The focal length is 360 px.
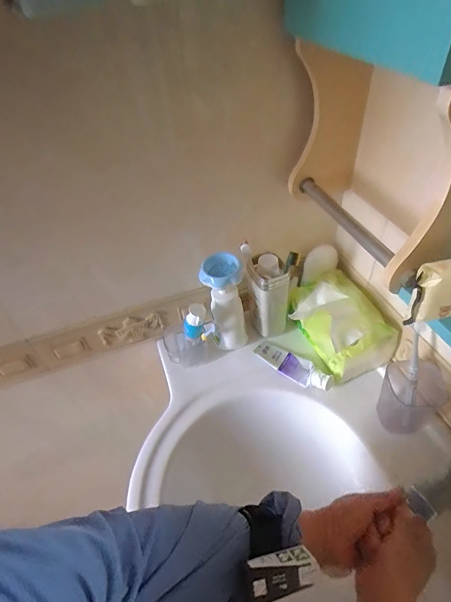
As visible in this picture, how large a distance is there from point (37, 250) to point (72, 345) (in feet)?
0.609

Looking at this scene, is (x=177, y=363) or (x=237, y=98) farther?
(x=177, y=363)

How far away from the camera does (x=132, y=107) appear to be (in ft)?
1.463

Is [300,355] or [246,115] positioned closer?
[246,115]

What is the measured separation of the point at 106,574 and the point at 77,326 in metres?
0.433

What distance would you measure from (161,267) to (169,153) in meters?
0.195

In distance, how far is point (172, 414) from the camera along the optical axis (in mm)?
602

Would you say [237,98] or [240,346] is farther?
[240,346]

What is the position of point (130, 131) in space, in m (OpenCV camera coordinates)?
(-0.126, -0.225, 0.475)

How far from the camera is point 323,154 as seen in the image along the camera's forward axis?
51.9 cm

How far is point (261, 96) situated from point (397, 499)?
56.0 centimetres

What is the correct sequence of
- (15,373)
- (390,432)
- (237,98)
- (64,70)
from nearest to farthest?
(64,70)
(237,98)
(390,432)
(15,373)

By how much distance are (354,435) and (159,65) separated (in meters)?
0.594

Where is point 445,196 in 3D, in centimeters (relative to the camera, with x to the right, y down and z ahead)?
(20.1, -9.5, 32.7)

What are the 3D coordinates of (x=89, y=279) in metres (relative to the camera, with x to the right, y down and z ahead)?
(-0.231, -0.036, 0.607)

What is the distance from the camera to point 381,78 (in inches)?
17.79

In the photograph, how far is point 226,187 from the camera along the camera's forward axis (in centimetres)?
61.1

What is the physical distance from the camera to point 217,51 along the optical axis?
0.446 meters

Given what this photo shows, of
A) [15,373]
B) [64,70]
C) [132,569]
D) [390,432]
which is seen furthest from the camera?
[15,373]

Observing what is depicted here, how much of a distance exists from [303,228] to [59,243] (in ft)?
1.362

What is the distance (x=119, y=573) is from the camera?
0.269 m

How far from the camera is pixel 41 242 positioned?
544 millimetres

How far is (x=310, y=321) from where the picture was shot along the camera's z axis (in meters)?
0.627
